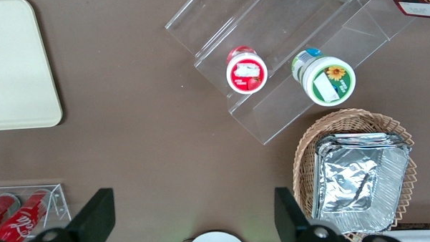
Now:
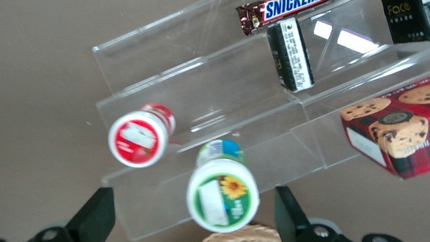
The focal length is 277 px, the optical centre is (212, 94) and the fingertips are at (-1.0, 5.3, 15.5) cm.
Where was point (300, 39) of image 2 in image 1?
out of view
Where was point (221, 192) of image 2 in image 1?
[329, 78]
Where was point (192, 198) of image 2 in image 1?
[311, 90]
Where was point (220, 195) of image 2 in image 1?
[330, 81]
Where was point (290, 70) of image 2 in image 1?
out of view
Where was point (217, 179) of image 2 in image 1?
[324, 71]
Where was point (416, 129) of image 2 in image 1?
out of view
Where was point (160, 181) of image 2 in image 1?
[269, 97]
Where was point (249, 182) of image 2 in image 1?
[345, 65]
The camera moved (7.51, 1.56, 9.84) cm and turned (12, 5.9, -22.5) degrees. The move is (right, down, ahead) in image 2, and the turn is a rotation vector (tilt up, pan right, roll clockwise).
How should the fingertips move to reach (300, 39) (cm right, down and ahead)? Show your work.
Same point in image 1: out of view, so can't triangulate
Estimated depth ≈ 28.3 cm
Right of the camera = (x − centre x) × depth ÷ focal length = (300 − 212) × 28.3 ÷ 277 = 9.0 cm
Down from the camera = (y − centre y) × depth ÷ focal length = (39 − 94) × 28.3 ÷ 277 = -5.6 cm
Offset = (right, down, depth) − fingertips = (9.0, -5.6, 28.3) − (-1.0, 5.3, 15.5) = (10.0, -10.9, 12.8) cm
Between the fingers? no
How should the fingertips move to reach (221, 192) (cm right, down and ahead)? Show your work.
Same point in image 1: (329, 78)
Lens distortion: small
Without the rotation = (329, 78) rotated by (-12, -5.9, 22.5) degrees = (286, 175)
Parallax in x = 286 − 221 = 65 px
Pixels from centre = 286 − 212 = 74 px
Depth = (focal length × move right − pixels from centre × move ahead) ÷ parallax = (277 × 7.51 − 74 × 9.84) ÷ 65 = (2080.27 − 728.16) ÷ 65 = 1352.11 ÷ 65 = 20.8 cm
Right of the camera = (x − centre x) × depth ÷ focal length = (221 − 212) × 20.8 ÷ 277 = 0.7 cm
Down from the camera = (y − centre y) × depth ÷ focal length = (192 − 94) × 20.8 ÷ 277 = 7.4 cm
Offset = (right, down, depth) − fingertips = (0.7, 7.4, 20.8) − (-1.0, 5.3, 15.5) = (1.7, 2.1, 5.3) cm
Between the fingers? no
